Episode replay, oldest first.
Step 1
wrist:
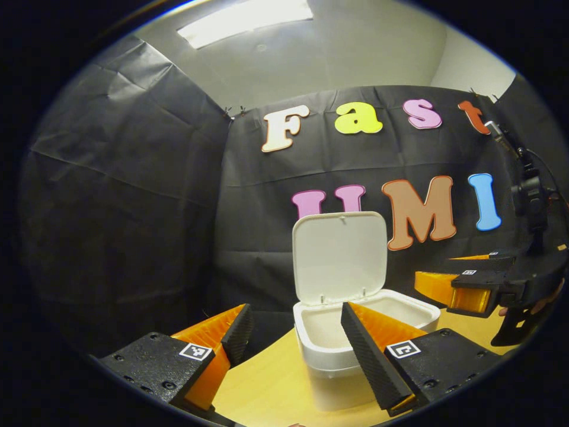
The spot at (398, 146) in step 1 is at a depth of 639mm.
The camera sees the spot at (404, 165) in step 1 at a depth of 624mm.
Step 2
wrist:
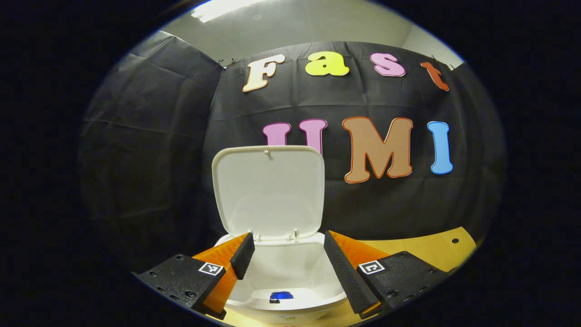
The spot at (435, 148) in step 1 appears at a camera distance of 552mm.
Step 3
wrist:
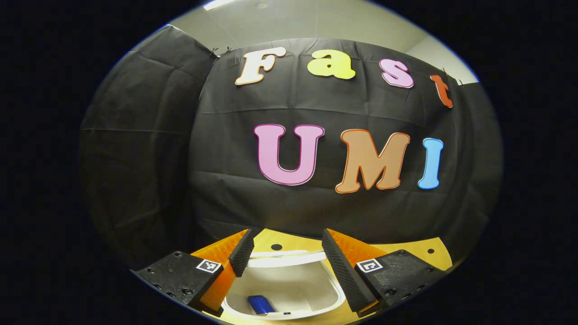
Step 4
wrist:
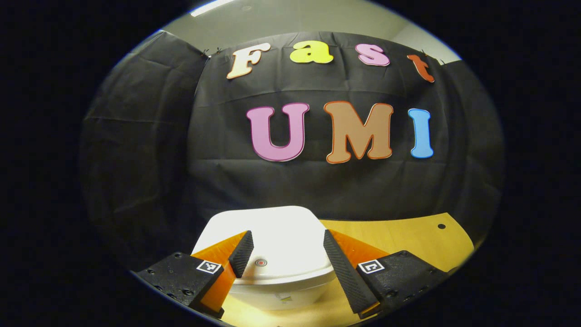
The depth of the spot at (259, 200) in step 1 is 888mm.
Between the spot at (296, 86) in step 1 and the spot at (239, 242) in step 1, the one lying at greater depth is the spot at (296, 86) in step 1.
